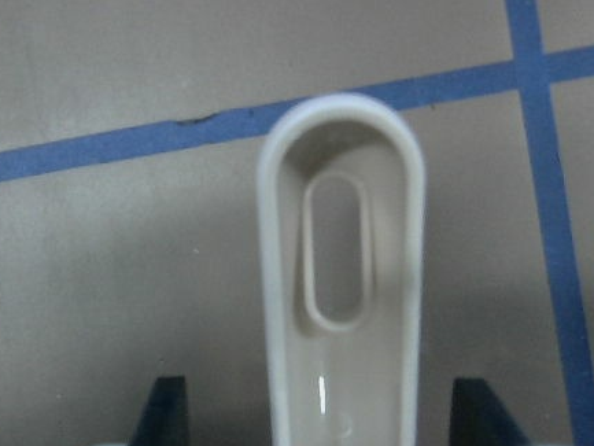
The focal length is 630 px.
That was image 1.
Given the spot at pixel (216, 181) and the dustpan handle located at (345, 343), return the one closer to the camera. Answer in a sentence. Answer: The dustpan handle located at (345, 343) is nearer.
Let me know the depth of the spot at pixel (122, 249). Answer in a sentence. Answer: It's 21.6 centimeters away.
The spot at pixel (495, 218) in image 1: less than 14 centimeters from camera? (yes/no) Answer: No
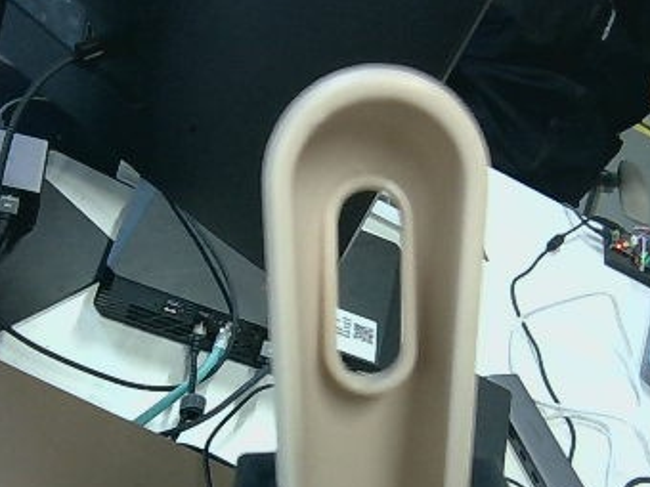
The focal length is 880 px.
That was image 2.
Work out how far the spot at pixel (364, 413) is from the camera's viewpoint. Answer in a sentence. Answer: The depth is 15.1 centimeters.
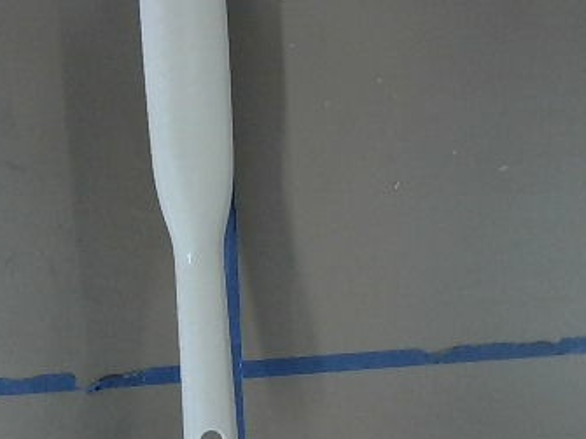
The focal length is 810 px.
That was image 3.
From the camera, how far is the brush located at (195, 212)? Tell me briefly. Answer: Approximately 36.8 centimeters.
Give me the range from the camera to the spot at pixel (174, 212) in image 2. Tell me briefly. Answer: Around 77.0 centimeters.
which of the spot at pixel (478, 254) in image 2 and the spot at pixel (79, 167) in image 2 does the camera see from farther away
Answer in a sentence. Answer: The spot at pixel (79, 167) in image 2 is farther.
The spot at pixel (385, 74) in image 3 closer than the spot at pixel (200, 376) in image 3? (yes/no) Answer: No
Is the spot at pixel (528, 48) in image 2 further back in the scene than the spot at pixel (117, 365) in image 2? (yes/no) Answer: Yes
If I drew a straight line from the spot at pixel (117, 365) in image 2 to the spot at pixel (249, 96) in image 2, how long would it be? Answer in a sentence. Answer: I'd say 25.1 centimeters.
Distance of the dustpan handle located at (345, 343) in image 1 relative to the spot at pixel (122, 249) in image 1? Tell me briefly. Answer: Approximately 8.8 centimeters.
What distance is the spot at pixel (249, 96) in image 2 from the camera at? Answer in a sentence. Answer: Its depth is about 56.9 centimeters.
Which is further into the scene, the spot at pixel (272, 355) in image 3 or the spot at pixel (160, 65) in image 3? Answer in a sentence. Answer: I'd go with the spot at pixel (272, 355) in image 3.
